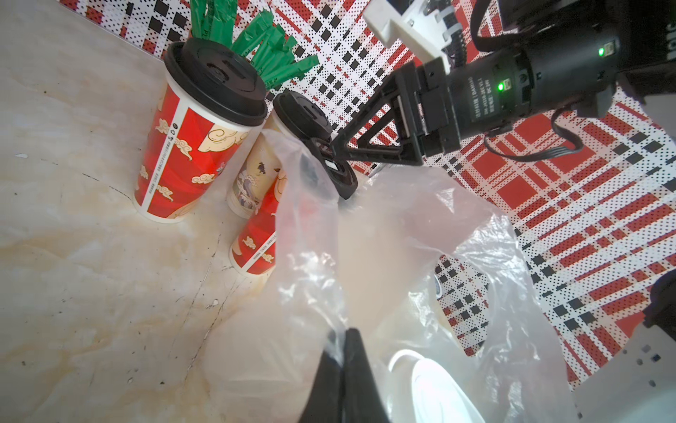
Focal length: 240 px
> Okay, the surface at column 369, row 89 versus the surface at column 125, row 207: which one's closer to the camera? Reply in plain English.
The surface at column 125, row 207 is closer.
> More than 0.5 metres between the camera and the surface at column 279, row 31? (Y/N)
N
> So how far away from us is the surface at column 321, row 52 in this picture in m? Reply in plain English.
Close to 0.606 metres.
